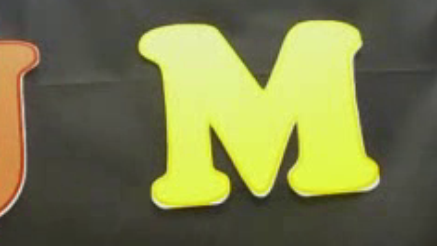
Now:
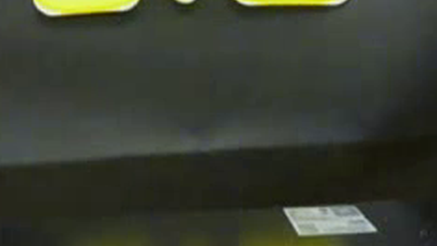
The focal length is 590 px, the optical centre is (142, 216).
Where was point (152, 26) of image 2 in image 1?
[236, 214]
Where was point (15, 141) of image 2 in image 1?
out of view
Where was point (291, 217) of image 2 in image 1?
out of view
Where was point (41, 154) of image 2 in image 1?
out of view
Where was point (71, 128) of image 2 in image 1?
out of view
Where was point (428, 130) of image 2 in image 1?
out of view
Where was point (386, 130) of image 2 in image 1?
out of view
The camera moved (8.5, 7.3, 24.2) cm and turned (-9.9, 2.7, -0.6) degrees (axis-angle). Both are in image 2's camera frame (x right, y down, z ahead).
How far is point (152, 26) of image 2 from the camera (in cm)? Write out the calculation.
Same point in image 1: (236, 214)
Lens distortion: too large to triangulate
Depth ≈ 55.1 cm
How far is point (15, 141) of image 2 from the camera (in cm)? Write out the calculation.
Same point in image 1: out of view, so can't triangulate
Depth ≈ 56.4 cm
